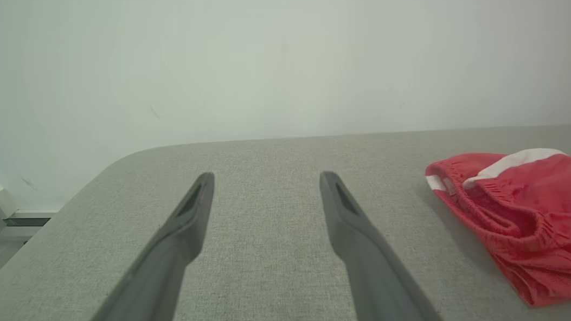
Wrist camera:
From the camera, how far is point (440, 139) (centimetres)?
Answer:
about 44.5cm
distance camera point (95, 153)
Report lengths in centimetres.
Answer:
about 69.3cm
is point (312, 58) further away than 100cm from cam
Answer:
no
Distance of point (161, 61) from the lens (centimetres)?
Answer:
about 58.4cm
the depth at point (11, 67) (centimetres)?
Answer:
about 58.9cm
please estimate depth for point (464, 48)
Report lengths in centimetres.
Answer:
about 58.0cm
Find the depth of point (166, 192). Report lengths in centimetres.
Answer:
about 35.3cm
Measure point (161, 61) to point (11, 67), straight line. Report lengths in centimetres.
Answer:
about 40.3cm
